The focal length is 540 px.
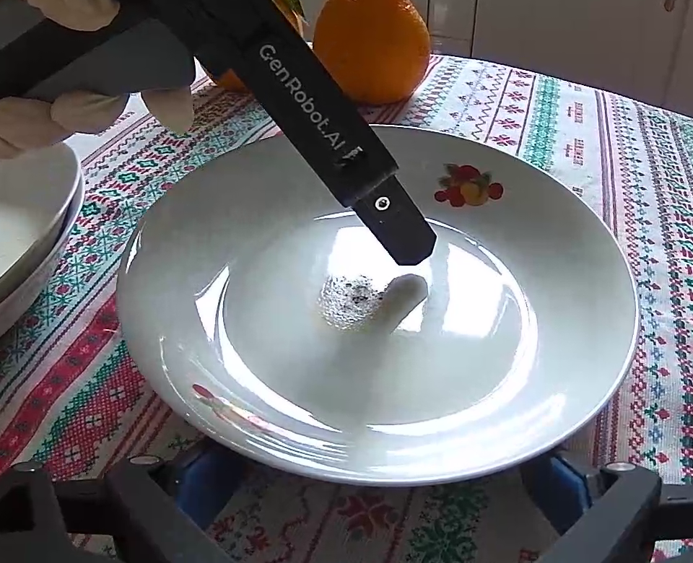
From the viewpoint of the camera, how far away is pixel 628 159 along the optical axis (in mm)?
315

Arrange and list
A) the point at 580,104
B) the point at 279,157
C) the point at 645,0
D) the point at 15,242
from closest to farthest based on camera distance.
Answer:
the point at 279,157 < the point at 15,242 < the point at 580,104 < the point at 645,0

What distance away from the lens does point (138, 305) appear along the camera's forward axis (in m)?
0.146

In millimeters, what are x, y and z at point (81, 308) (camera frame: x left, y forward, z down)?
(116, 214, 10)

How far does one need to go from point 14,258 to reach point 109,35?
0.472 ft

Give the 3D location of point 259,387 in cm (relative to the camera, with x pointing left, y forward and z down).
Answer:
(2.6, 15.5, 3.1)

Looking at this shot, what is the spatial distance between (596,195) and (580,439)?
0.169 meters

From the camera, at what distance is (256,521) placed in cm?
14.5

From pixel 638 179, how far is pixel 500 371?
210 mm

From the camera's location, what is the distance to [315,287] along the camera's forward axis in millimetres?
183

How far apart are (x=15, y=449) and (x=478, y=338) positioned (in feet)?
0.551

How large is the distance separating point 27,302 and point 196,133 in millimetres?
178

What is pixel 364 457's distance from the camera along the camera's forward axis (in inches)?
5.64

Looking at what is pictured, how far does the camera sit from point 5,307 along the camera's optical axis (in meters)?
0.171

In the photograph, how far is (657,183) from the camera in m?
0.292

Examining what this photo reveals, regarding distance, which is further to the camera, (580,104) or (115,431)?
(580,104)

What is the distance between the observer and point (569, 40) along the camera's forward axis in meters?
0.848

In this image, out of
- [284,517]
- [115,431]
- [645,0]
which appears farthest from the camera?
[645,0]

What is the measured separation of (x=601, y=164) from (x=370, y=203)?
0.213 m

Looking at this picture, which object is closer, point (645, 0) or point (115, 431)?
point (115, 431)

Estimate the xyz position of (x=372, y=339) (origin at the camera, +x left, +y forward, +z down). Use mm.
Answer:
(-8, 169, 18)

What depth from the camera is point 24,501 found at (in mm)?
74

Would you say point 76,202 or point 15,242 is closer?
point 76,202
